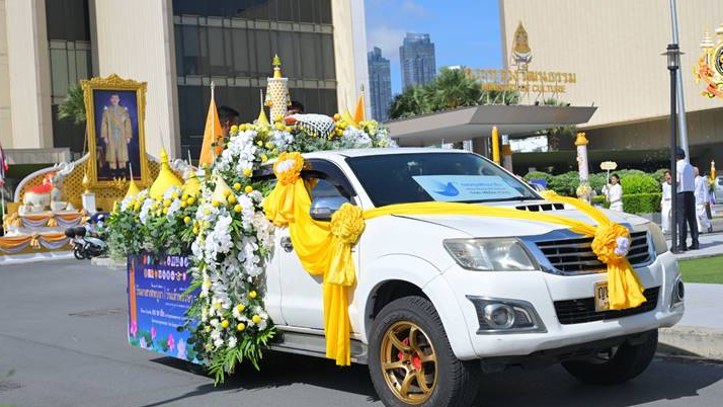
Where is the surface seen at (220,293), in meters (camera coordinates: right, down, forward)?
(-1.16, 0.73, 7.81)

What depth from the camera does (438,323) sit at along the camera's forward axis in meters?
6.10

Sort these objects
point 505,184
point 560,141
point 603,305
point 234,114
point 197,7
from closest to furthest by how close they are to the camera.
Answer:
point 603,305, point 505,184, point 234,114, point 197,7, point 560,141

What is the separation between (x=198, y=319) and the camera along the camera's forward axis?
26.6 ft

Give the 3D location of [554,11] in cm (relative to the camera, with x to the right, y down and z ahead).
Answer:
(1566, -1558, 7691)

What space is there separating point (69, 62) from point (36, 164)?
12284 mm

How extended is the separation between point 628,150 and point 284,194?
206 feet

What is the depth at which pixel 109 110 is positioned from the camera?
3981 centimetres

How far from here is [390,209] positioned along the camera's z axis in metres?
6.79

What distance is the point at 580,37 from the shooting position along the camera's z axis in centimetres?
7483

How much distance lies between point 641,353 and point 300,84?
55114 mm

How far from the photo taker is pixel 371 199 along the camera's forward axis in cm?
706

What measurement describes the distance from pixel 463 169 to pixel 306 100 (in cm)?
5432

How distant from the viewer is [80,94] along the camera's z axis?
2207 inches

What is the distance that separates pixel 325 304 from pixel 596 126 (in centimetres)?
7157

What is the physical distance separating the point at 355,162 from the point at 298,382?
81.5 inches

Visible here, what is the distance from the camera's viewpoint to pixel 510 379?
7.87 m

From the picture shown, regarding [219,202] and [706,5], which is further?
[706,5]

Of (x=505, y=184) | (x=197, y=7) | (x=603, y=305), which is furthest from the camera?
(x=197, y=7)

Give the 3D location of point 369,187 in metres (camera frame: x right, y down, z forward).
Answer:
(0.06, -0.12, 7.21)

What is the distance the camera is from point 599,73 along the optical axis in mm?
73874

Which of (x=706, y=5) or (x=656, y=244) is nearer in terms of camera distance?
(x=656, y=244)
